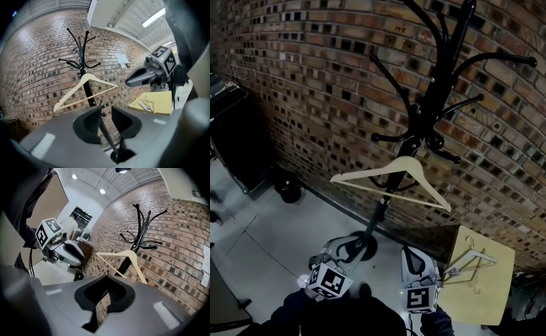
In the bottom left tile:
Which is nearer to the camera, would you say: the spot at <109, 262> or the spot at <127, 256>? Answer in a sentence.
The spot at <127, 256> is nearer.
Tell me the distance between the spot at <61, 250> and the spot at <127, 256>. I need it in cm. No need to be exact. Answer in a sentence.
I get 32 cm.
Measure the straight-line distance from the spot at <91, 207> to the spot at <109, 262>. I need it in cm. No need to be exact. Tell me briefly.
521 cm
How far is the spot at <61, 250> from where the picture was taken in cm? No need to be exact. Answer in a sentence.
I'd estimate 13 cm.
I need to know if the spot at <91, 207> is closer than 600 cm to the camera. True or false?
true
